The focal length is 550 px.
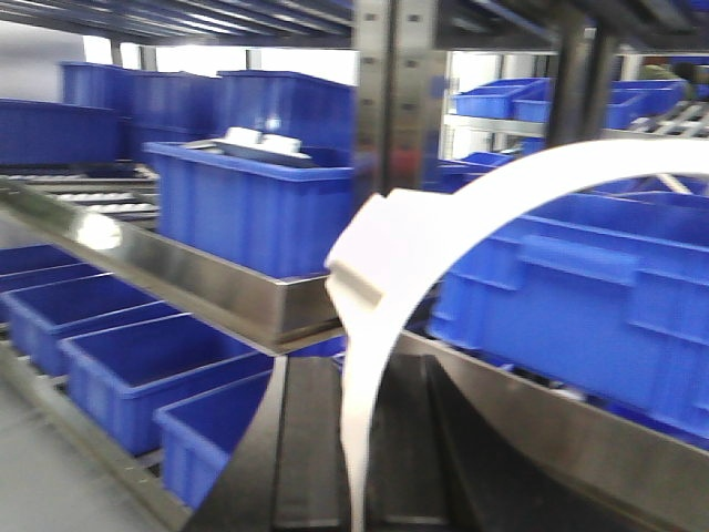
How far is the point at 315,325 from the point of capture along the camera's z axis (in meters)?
0.77

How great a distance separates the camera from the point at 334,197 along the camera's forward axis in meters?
0.78

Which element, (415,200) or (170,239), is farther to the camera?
(170,239)

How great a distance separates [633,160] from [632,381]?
1.669ft

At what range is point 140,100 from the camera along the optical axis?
1381 millimetres

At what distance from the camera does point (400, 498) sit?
0.255ft

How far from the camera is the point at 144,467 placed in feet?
4.20

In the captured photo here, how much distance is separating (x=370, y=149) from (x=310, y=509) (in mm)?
685

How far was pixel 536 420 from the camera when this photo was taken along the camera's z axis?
55.5cm

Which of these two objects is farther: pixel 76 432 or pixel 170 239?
pixel 76 432

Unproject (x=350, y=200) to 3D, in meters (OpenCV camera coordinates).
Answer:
(-0.008, -0.070, 0.783)

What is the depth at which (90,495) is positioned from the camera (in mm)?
1646

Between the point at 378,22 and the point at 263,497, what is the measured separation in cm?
72.2

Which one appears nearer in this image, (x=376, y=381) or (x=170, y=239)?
(x=376, y=381)

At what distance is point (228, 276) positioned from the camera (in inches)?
30.94

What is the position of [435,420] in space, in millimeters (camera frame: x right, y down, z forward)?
(13, 28, 90)

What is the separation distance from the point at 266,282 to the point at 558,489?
2.223 ft
